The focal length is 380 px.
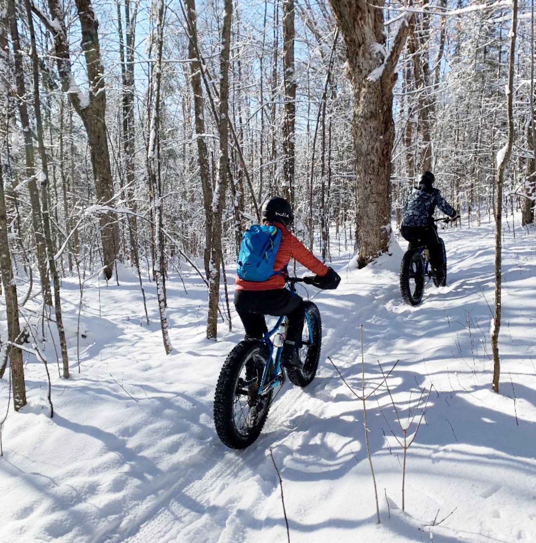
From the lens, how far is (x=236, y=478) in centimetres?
281

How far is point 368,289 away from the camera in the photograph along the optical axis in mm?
7199

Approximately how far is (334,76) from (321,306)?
8.78 meters

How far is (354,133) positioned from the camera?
8.19 m

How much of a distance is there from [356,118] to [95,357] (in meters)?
6.91

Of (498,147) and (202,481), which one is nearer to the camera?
(202,481)

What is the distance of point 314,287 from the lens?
8.32 metres

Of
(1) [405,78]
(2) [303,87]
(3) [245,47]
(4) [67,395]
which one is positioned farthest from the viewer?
(1) [405,78]

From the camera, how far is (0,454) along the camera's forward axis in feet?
9.68

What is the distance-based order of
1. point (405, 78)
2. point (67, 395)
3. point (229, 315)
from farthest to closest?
point (405, 78)
point (229, 315)
point (67, 395)

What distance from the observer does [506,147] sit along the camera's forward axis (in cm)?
269

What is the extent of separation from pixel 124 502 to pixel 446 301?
5.33 m

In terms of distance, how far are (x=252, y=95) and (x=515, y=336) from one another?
375 inches

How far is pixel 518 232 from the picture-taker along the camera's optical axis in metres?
14.1

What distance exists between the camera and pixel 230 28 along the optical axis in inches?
203

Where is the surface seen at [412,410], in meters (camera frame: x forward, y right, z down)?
(3.23, 1.22, 1.17)

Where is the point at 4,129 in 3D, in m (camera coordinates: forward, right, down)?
(5.00, -3.44, -1.85)

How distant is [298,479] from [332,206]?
31082 mm

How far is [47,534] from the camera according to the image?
7.37 feet

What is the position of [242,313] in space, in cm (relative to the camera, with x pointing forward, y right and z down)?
(353, -24, 38)

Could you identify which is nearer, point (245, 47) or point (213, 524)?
point (213, 524)

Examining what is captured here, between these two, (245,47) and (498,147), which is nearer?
(245,47)

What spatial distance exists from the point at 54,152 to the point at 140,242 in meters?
6.25
